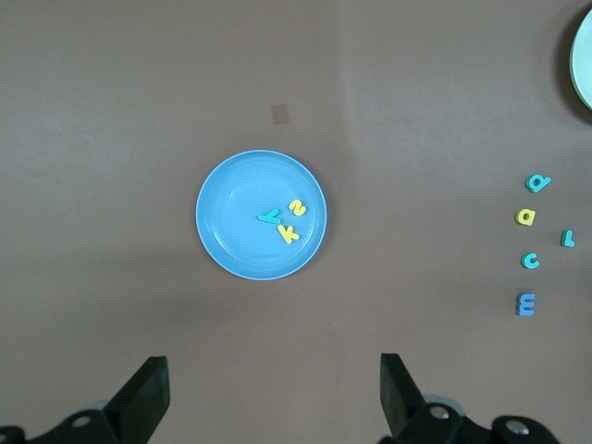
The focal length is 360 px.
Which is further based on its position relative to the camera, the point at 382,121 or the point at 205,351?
the point at 205,351

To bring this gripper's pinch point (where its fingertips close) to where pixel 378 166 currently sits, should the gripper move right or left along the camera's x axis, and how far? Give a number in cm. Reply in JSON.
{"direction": "right", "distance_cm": 13.5}

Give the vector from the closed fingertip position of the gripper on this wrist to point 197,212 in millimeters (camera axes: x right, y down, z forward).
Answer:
(-142, -83, 374)

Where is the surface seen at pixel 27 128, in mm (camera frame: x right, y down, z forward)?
(-419, -151, 548)

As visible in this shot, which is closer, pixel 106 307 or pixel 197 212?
pixel 197 212

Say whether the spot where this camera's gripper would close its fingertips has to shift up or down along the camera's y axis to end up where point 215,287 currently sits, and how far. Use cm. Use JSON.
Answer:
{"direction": "down", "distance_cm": 3.7}

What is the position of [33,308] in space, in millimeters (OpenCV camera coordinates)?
(-435, 135, 582)

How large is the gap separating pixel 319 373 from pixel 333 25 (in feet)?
1.807

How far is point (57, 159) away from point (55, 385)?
1.233ft

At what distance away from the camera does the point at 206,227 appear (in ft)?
1.808

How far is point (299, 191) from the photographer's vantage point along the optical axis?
21.93 inches

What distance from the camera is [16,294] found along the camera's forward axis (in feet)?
1.901

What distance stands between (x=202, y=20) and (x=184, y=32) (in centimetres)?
3.2

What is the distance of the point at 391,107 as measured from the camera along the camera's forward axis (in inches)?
21.57

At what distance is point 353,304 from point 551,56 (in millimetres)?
487

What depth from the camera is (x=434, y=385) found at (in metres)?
0.601

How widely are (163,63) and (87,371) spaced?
0.515 m

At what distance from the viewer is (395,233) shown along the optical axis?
571mm

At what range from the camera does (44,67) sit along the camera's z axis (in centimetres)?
53.7

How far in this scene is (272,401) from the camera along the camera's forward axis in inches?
23.78

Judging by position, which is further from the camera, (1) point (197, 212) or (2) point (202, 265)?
(2) point (202, 265)

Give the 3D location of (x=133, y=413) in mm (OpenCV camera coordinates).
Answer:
(-55, 62, 118)

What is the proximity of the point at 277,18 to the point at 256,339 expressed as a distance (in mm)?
502

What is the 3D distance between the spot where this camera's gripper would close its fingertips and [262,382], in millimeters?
482

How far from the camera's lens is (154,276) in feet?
1.893
